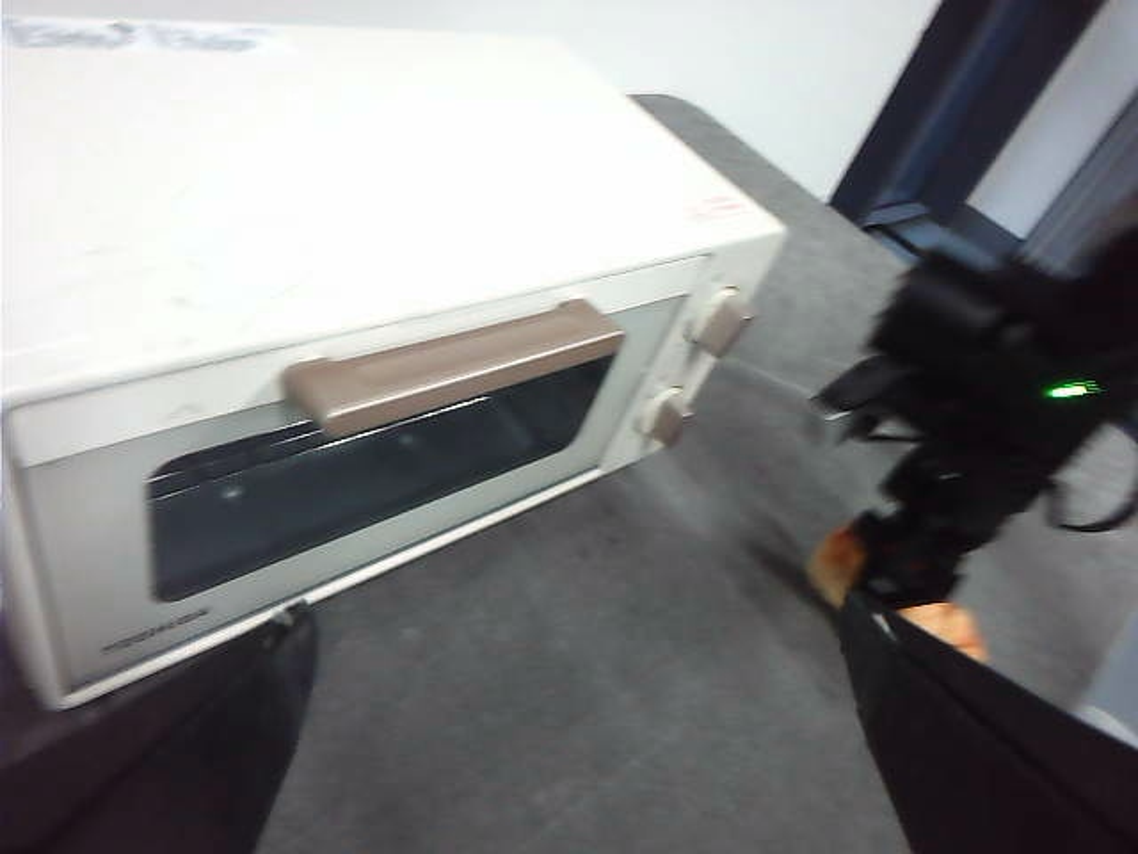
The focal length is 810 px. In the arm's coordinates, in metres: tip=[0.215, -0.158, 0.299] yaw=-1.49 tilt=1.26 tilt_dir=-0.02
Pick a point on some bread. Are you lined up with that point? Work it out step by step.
Bread: pixel (840, 566)
Going straight down, the gripper lands: below the image
Error right in the image ≈ 0.229 m
Error up in the image ≈ 0.253 m
Image right, in the arm's axes = (cos(yaw), sin(yaw)) = (cos(-1.49), sin(-1.49)) = (0.081, -0.997)
Image up, in the arm's axes = (-sin(yaw), cos(yaw)) = (0.997, 0.081)
Move = error right × image right + error up × image up = 0.229 × (0.081, -0.997) + 0.253 × (0.997, 0.081) = (0.271, -0.208) m
Target = tip + move = (0.215, -0.158) + (0.271, -0.208) = (0.486, -0.366) m
Length of the move = √(0.271² + (-0.208)²) = 0.342 m
Lined up (within 0.02 m)? 0.342 ≥ 0.02, so no
